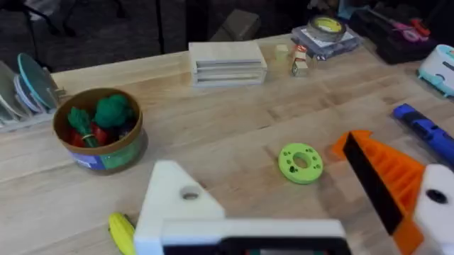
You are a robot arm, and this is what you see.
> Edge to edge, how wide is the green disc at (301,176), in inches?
3.4 in wide.
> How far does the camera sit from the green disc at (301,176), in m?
It's about 0.498 m away.
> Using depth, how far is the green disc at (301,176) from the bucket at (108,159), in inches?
Just about 13.8 in.
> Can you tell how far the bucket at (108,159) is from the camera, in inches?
It's roughly 16.9 in from the lens.
